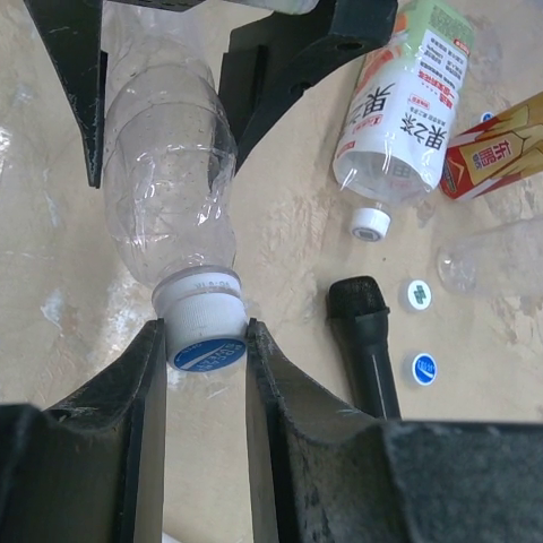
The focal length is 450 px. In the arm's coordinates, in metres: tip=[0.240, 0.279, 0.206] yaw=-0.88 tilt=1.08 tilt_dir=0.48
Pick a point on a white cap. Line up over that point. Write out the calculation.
White cap: pixel (369, 223)
Spot straight below the gripper: (207, 331)
Offset right in the image ≈ 0.195 m
Offset up in the image ≈ 0.097 m
Image right, in the arm's axes = (cos(yaw), sin(yaw)) = (cos(-0.88), sin(-0.88)) = (0.637, -0.771)
Image up, in the arm's axes = (-sin(yaw), cos(yaw)) = (0.771, 0.637)
Move = offset right × image right + offset up × image up = 0.195 × (0.637, -0.771) + 0.097 × (0.771, 0.637) = (0.199, -0.089) m
Target = tip + move = (0.240, 0.279) + (0.199, -0.089) = (0.439, 0.190) m
Distance to move = √(0.199² + (-0.089)²) = 0.218 m
Lined up before the move (within 0.02 m)? 0.218 ≥ 0.02, so no
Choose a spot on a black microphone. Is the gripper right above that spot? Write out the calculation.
Black microphone: pixel (356, 306)
Spot straight below the gripper: (207, 331)
Offset right in the image ≈ 0.187 m
Offset up in the image ≈ 0.031 m
Image right, in the arm's axes = (cos(yaw), sin(yaw)) = (cos(-0.88), sin(-0.88)) = (0.637, -0.771)
Image up, in the arm's axes = (-sin(yaw), cos(yaw)) = (0.771, 0.637)
Move = offset right × image right + offset up × image up = 0.187 × (0.637, -0.771) + 0.031 × (0.771, 0.637) = (0.143, -0.124) m
Target = tip + move = (0.240, 0.279) + (0.143, -0.124) = (0.383, 0.155) m
Distance to move = √(0.143² + (-0.124)²) = 0.189 m
Lined up (within 0.02 m)? 0.189 ≥ 0.02, so no
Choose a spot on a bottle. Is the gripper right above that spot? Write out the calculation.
Bottle: pixel (515, 259)
Spot straight below the gripper: (207, 331)
Offset right in the image ≈ 0.314 m
Offset up in the image ≈ 0.070 m
Image right, in the arm's axes = (cos(yaw), sin(yaw)) = (cos(-0.88), sin(-0.88)) = (0.637, -0.771)
Image up, in the arm's axes = (-sin(yaw), cos(yaw)) = (0.771, 0.637)
Move = offset right × image right + offset up × image up = 0.314 × (0.637, -0.771) + 0.070 × (0.771, 0.637) = (0.254, -0.198) m
Target = tip + move = (0.240, 0.279) + (0.254, -0.198) = (0.494, 0.081) m
Distance to move = √(0.254² + (-0.198)²) = 0.322 m
Lined up (within 0.02 m)? 0.322 ≥ 0.02, so no
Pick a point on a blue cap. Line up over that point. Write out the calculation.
Blue cap: pixel (424, 370)
Spot straight below the gripper: (207, 331)
Offset right in the image ≈ 0.282 m
Offset up in the image ≈ -0.023 m
Image right, in the arm's axes = (cos(yaw), sin(yaw)) = (cos(-0.88), sin(-0.88)) = (0.637, -0.771)
Image up, in the arm's axes = (-sin(yaw), cos(yaw)) = (0.771, 0.637)
Move = offset right × image right + offset up × image up = 0.282 × (0.637, -0.771) + (-0.023) × (0.771, 0.637) = (0.162, -0.232) m
Target = tip + move = (0.240, 0.279) + (0.162, -0.232) = (0.402, 0.047) m
Distance to move = √(0.162² + (-0.232)²) = 0.283 m
Lined up before the move (within 0.02 m)? 0.283 ≥ 0.02, so no
